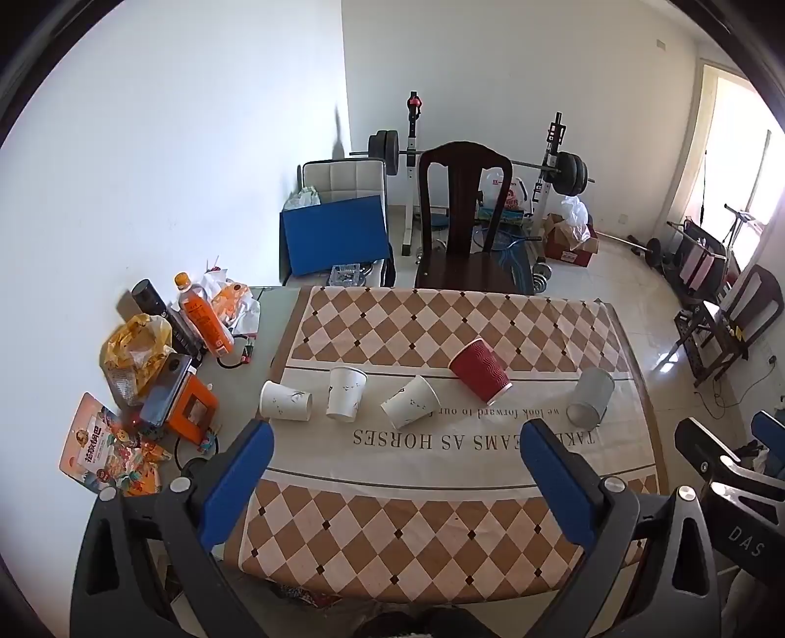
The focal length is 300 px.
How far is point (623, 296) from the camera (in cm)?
188.1
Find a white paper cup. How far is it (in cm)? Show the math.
Pixel: (415, 399)
Opposite edges: (388, 418), (432, 389)
Size in the image = sqrt((432 - 388)**2 + (418 - 389)**2) = 53 px
Actual size ~ 9.4 cm
Depth = focal length * actual size / size in the image = 300 * 9.4 / 53 = 53.2 cm
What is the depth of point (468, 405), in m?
0.58
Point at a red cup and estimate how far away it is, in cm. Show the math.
Pixel: (475, 364)
Opposite edges: (462, 349), (502, 394)
Size in the image = sqrt((502 - 462)**2 + (394 - 349)**2) = 60 px
Actual size ~ 11.6 cm
Depth = focal length * actual size / size in the image = 300 * 11.6 / 60 = 58.0 cm
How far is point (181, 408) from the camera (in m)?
0.46
